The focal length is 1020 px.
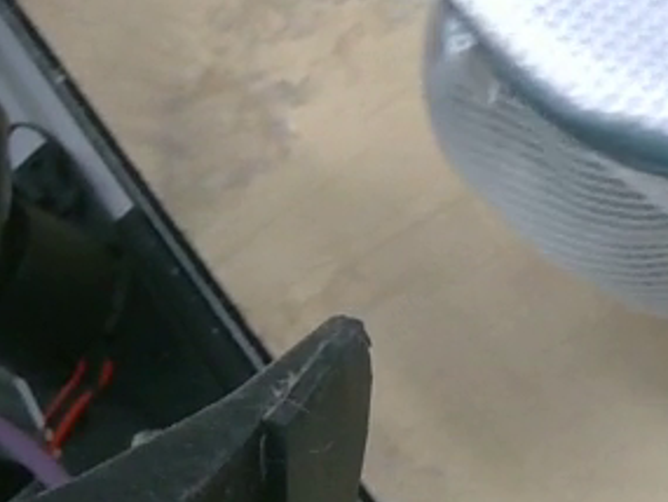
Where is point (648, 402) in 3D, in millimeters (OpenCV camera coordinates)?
(107, 52, 336)

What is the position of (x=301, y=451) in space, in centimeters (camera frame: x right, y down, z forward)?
(-0.3, 2.1, 11.0)

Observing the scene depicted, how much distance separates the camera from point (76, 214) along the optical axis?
1.663 ft

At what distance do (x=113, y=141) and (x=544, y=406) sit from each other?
0.27 meters

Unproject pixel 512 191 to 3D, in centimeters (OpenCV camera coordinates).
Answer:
(4.7, -1.6, 26.6)

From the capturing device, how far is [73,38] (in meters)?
0.58

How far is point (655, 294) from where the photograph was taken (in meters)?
0.26

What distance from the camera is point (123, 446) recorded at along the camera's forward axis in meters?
0.44

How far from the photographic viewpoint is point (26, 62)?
58.9 cm

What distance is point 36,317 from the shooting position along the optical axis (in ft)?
1.41

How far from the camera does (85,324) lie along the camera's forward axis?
45.0cm

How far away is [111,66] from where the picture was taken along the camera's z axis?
55.7cm

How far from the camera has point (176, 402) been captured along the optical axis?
436 millimetres
